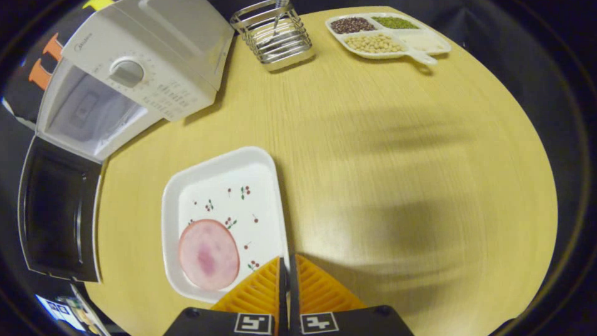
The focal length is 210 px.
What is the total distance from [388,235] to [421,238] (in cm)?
2.7

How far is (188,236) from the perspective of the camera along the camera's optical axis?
16.8 cm

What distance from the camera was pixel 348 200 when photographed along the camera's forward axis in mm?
145

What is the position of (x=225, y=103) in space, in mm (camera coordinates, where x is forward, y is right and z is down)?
(233, -92, -96)

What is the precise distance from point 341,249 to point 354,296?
0.179 ft

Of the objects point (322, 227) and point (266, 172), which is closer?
point (322, 227)

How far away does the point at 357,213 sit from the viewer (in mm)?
140

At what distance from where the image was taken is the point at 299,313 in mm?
66

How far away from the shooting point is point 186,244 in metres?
0.16

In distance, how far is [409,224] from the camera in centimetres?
12.5

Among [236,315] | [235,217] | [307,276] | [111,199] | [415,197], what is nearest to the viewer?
[236,315]

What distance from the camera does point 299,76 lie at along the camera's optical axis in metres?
0.21

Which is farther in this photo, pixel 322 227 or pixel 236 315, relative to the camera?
pixel 322 227

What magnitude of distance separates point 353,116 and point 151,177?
27.6 centimetres

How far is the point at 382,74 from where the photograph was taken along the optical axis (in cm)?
17.7

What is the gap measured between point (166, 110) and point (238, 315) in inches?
10.04

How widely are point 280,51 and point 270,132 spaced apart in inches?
4.93

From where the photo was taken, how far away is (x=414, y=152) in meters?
0.14

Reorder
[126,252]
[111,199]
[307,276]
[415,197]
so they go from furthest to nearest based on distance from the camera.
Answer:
1. [111,199]
2. [126,252]
3. [415,197]
4. [307,276]

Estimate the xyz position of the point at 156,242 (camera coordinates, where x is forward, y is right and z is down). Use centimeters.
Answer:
(18.7, -17.7, 10.5)

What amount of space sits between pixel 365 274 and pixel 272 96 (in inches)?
8.38

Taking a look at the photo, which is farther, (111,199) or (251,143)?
(111,199)

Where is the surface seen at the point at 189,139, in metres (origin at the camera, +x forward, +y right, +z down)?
(0.229, -0.140, -0.044)
